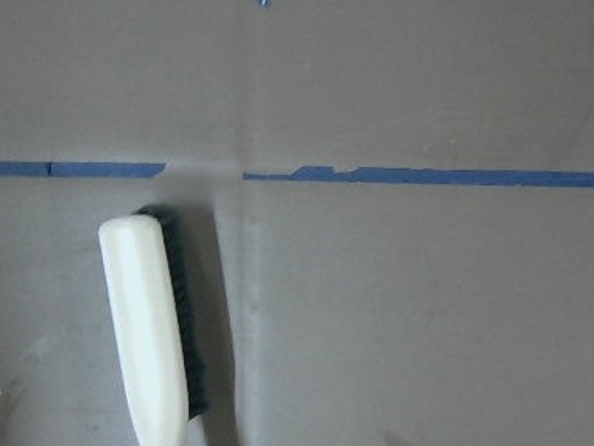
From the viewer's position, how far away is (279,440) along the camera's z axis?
1.460 feet

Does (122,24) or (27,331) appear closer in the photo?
(122,24)

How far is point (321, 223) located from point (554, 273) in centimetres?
13.8

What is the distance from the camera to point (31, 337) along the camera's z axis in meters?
0.45

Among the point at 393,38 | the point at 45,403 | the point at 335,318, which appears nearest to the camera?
the point at 393,38

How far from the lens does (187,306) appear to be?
43.9 cm

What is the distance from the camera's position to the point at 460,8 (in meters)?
0.39

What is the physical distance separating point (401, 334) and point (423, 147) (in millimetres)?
111

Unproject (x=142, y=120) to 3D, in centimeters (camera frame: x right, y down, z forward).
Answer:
(-8.6, -5.7, 42.4)

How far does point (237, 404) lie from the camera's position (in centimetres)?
44.5

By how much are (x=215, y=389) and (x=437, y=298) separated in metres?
0.15

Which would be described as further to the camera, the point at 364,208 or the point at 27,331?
the point at 27,331

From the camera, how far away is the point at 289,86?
41.0cm

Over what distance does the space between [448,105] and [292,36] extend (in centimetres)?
9.3

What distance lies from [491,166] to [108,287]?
0.23m

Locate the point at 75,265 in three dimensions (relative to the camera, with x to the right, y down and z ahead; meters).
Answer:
(-0.130, 0.026, 0.443)

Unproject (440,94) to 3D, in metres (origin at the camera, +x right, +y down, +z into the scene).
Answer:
(0.079, -0.071, 0.401)

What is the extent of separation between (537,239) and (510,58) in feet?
0.33

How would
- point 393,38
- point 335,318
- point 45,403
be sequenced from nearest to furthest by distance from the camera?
point 393,38
point 335,318
point 45,403

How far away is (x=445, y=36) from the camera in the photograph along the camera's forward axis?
0.40m

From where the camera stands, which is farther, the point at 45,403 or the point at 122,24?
the point at 45,403

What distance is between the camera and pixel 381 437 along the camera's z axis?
1.432 ft

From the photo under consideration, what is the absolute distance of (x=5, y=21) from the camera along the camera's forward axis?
1.398 feet
